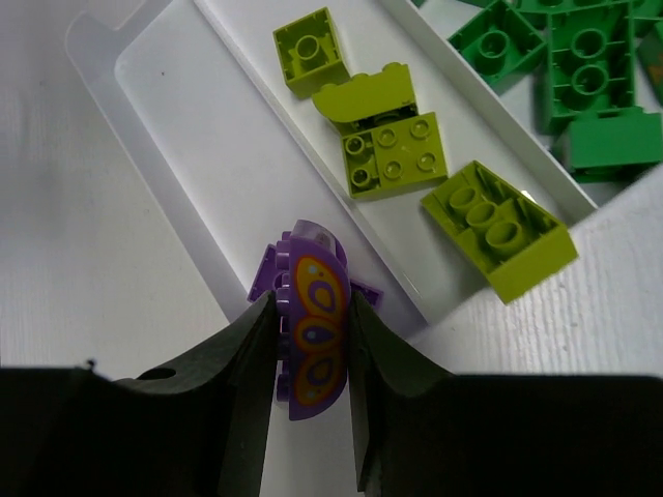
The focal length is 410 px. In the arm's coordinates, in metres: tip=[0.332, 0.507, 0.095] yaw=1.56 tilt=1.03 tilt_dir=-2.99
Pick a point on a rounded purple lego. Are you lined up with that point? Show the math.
Rounded purple lego: pixel (317, 331)
Where the gripper would land if lowered straight down: (314, 299)
Gap right in the image ≈ 0.006 m
Gap up in the image ≈ -0.010 m
Image right, in the arm's axes = (cos(yaw), sin(yaw)) = (cos(1.56), sin(1.56)) = (0.011, 1.000)
Image up, in the arm's axes = (-sin(yaw), cos(yaw)) = (-1.000, 0.011)
Move = gap right · image right + gap up · image up = 0.006 · (0.011, 1.000) + (-0.010) · (-1.000, 0.011) = (0.010, 0.006) m
Goal = tip + move = (0.332, 0.507) + (0.010, 0.006) = (0.342, 0.513) m
Length of the move = √(0.010² + 0.006²) = 0.012 m
Lined up (within 0.02 m)? 0.012 < 0.02, so yes
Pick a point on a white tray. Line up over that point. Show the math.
White tray: pixel (154, 124)
Where the gripper would land if lowered straight down: (314, 299)
Gap right in the image ≈ -0.131 m
Gap up in the image ≈ 0.114 m
Image right, in the arm's axes = (cos(yaw), sin(yaw)) = (cos(1.56), sin(1.56)) = (0.011, 1.000)
Image up, in the arm's axes = (-sin(yaw), cos(yaw)) = (-1.000, 0.011)
Move = gap right · image right + gap up · image up = -0.131 · (0.011, 1.000) + 0.114 · (-1.000, 0.011) = (-0.115, -0.130) m
Goal = tip + move = (0.332, 0.507) + (-0.115, -0.130) = (0.217, 0.377) m
Length of the move = √((-0.115)² + (-0.130)²) = 0.174 m
Lined up to begin with (within 0.02 m)? 0.174 ≥ 0.02, so no
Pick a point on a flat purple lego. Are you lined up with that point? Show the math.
Flat purple lego: pixel (261, 283)
Where the gripper would land if lowered straight down: (314, 299)
Gap right in the image ≈ -0.044 m
Gap up in the image ≈ 0.010 m
Image right, in the arm's axes = (cos(yaw), sin(yaw)) = (cos(1.56), sin(1.56)) = (0.011, 1.000)
Image up, in the arm's axes = (-sin(yaw), cos(yaw)) = (-1.000, 0.011)
Move = gap right · image right + gap up · image up = -0.044 · (0.011, 1.000) + 0.010 · (-1.000, 0.011) = (-0.010, -0.044) m
Goal = tip + move = (0.332, 0.507) + (-0.010, -0.044) = (0.322, 0.463) m
Length of the move = √((-0.010)² + (-0.044)²) = 0.045 m
Lined up (within 0.02 m)? 0.045 ≥ 0.02, so no
